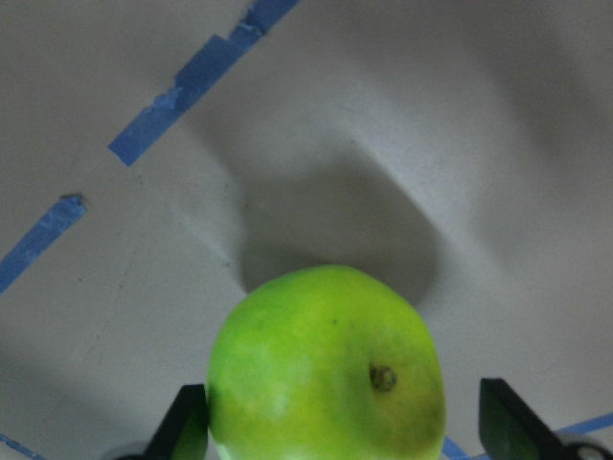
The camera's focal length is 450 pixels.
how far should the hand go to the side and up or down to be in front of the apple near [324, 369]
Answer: 0.3 in to the left, 0.8 in up
